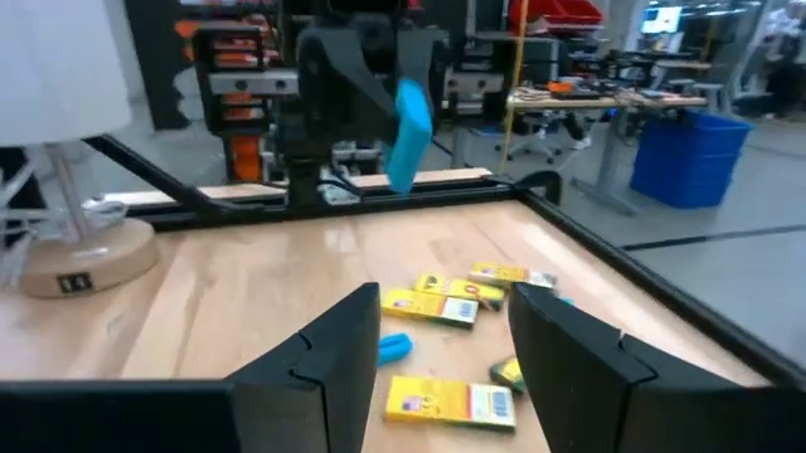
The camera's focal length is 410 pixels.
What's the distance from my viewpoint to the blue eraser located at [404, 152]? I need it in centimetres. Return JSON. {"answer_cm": 16.6}
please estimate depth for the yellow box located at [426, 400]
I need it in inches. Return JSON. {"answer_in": 12.3}
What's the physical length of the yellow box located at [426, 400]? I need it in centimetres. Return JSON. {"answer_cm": 9.3}
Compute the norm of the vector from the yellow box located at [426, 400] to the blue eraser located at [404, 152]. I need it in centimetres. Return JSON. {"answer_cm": 21.9}
